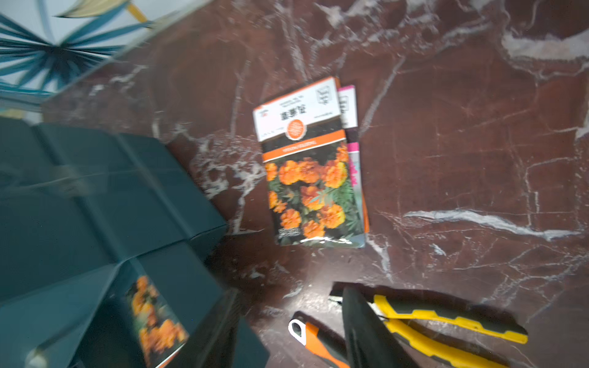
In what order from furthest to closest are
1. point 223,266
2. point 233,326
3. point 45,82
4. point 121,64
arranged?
point 45,82 → point 121,64 → point 223,266 → point 233,326

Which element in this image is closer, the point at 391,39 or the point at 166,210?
the point at 391,39

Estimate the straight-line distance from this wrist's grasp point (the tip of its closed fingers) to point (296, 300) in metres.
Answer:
0.216

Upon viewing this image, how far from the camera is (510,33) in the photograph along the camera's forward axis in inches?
7.39

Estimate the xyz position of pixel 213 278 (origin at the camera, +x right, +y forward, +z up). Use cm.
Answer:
(-8.9, 24.0, -10.6)

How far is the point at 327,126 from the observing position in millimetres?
242

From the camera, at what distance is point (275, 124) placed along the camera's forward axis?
0.886ft

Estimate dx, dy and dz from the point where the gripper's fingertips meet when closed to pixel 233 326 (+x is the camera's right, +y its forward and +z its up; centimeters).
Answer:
(-2.7, 0.1, -1.2)

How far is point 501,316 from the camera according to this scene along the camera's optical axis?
7.81 inches

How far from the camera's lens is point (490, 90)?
195 mm

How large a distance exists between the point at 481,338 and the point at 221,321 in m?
0.269

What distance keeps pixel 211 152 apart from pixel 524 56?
37.3 cm

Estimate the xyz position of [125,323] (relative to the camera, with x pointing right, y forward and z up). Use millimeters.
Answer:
(-239, 301, -193)

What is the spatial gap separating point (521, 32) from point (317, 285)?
0.317 m

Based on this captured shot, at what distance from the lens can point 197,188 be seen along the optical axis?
1.101 feet

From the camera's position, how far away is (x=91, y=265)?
0.168 m

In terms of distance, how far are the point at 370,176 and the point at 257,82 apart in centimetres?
19.6

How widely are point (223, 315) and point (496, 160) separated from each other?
25.8 centimetres

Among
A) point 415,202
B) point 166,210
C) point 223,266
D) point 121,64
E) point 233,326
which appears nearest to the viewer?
point 233,326

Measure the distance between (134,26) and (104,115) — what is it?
0.186 meters

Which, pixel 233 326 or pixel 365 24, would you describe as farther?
pixel 365 24

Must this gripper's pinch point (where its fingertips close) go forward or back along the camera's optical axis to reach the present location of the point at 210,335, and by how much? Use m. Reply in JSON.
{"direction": "back", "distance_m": 0.027}

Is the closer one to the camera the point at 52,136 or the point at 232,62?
the point at 52,136

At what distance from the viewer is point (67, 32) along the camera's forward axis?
392mm

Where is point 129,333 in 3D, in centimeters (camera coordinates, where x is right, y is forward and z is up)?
(-23.1, 29.8, -20.6)

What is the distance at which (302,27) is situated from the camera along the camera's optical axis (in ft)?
0.873

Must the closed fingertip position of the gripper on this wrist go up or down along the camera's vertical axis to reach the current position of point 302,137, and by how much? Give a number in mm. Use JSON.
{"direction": "up", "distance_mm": 100}
